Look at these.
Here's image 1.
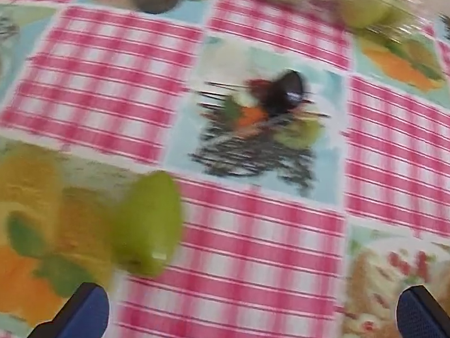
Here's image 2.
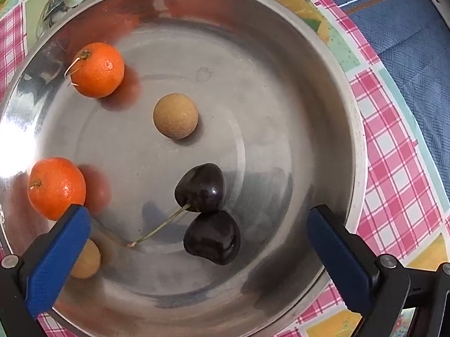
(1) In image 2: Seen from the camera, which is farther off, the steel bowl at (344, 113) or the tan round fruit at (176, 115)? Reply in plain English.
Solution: Ranking the steel bowl at (344, 113) and the tan round fruit at (176, 115) by depth, the farther comes out as the tan round fruit.
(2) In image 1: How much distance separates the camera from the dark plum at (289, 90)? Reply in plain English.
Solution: Measured from the camera, the dark plum at (289, 90) is 23.2 centimetres away.
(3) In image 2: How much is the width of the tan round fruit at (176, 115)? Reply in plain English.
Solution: The tan round fruit at (176, 115) is approximately 2.6 centimetres in width.
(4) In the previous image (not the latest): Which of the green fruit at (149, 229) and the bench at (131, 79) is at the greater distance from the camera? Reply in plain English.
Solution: Of the green fruit at (149, 229) and the bench at (131, 79), the one with the larger depth is the bench.
